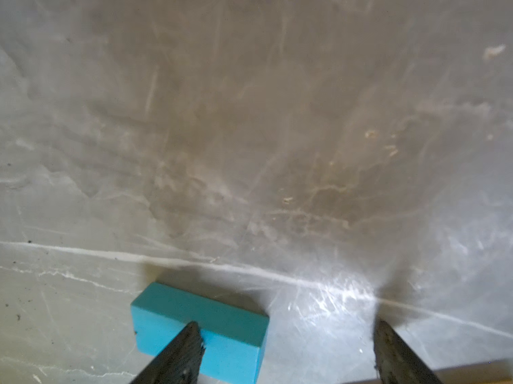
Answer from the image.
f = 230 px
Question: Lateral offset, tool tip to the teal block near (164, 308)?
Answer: 51mm left

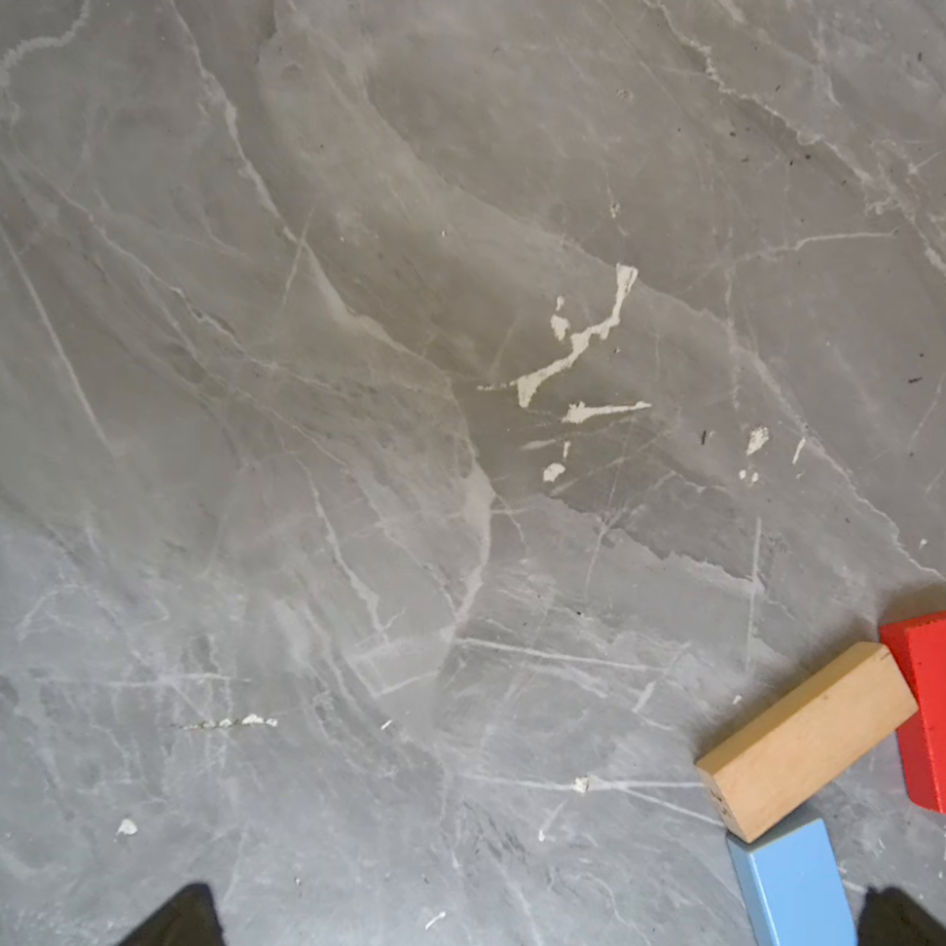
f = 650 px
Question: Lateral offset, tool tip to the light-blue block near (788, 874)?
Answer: 83mm right

